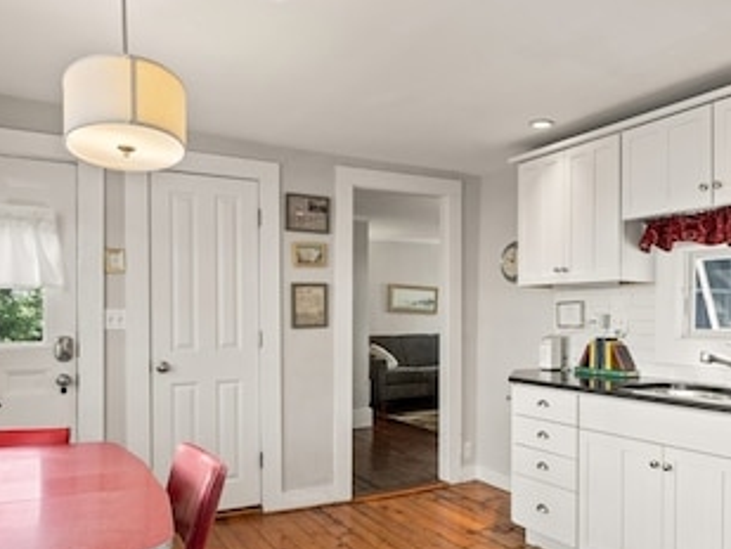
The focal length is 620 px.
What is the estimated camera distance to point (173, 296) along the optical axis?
3687mm

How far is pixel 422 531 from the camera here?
3458mm

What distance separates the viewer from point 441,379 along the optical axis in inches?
182

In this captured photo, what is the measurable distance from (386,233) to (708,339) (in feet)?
17.8

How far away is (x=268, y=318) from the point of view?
3.93 metres

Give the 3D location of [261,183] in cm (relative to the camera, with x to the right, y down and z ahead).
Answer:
(-63, -55, 398)

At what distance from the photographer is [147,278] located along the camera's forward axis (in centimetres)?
361

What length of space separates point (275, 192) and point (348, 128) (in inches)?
25.5

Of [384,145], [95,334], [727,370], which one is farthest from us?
[384,145]

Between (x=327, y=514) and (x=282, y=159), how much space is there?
2282 millimetres

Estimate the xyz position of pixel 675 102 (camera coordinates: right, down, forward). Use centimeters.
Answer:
(154, -84, 304)

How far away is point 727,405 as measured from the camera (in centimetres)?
227

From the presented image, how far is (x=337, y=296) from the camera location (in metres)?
4.15

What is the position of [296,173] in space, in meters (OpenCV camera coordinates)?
(-0.42, -0.63, 4.12)

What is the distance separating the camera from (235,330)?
386 centimetres

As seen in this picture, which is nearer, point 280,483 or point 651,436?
point 651,436

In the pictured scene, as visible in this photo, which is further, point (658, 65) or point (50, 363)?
point (50, 363)

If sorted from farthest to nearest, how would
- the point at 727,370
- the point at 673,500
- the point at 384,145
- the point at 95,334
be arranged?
1. the point at 384,145
2. the point at 95,334
3. the point at 727,370
4. the point at 673,500

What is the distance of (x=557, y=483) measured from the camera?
299cm

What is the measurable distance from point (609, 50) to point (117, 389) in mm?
2993

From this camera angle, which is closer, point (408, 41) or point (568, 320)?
point (408, 41)

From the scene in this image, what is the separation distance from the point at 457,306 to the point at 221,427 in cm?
188

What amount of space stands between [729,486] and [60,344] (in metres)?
3.25
